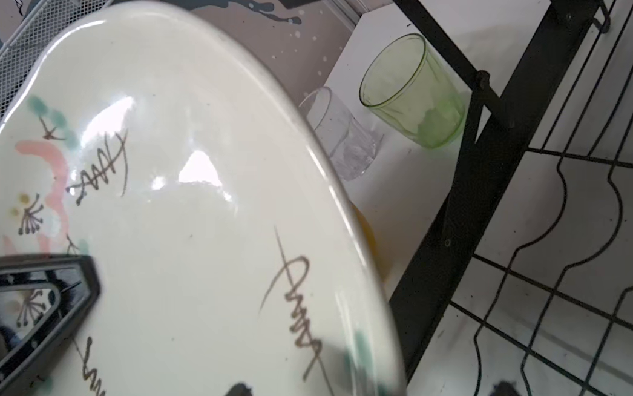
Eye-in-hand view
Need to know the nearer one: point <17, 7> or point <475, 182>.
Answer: Point <475, 182> is the nearer one.
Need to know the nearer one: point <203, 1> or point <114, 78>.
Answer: Point <114, 78> is the nearer one.
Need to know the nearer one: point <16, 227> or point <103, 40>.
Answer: Point <103, 40> is the nearer one.
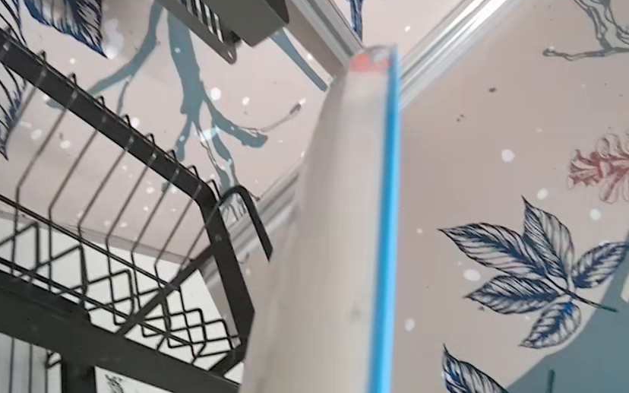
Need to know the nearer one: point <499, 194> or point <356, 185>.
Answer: Point <356, 185> is the nearer one.
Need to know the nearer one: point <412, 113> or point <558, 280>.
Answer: Point <558, 280> is the nearer one.
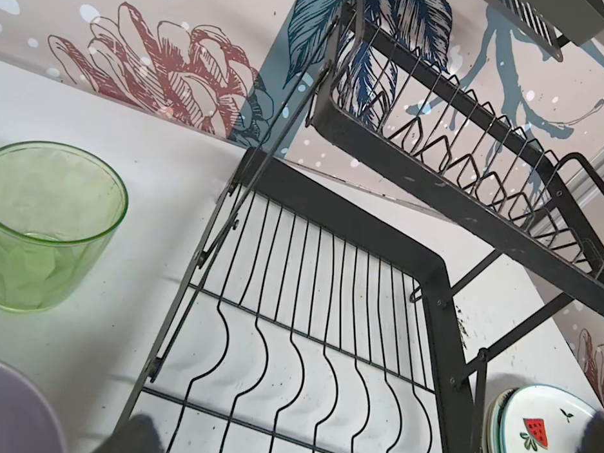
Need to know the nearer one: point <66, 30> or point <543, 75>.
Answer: Point <66, 30> is the nearer one.
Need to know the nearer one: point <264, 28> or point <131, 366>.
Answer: Point <131, 366> is the nearer one.
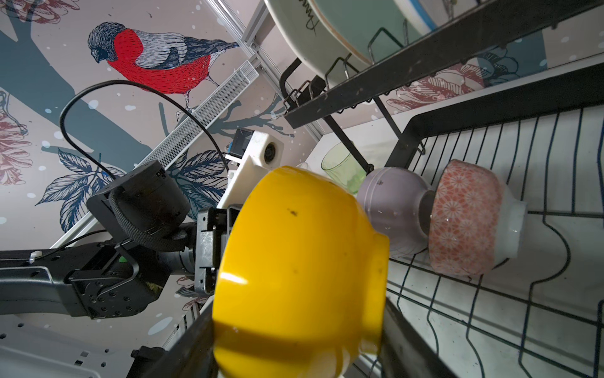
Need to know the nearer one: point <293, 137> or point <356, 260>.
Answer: Point <356, 260> is the nearer one.
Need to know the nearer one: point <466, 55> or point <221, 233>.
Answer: Point <466, 55> is the nearer one.
